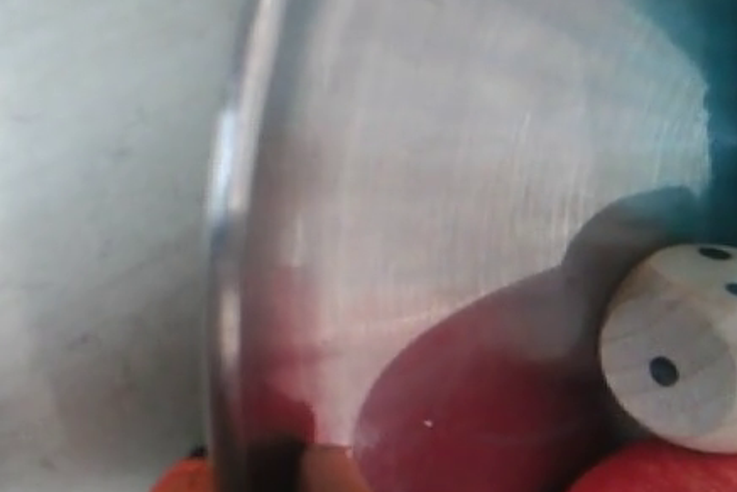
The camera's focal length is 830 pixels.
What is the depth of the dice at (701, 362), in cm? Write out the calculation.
Actual span ≈ 3.8 cm
Edges: (701, 244), (701, 450)
Apparent span = 450 - 244 = 206 px
Distance from the camera = focal length × actual span / apparent span = 830 × 3.8 / 206 = 15.3 cm
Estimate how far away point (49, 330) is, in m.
0.110
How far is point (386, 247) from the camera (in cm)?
13.1
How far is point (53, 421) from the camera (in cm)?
11.4
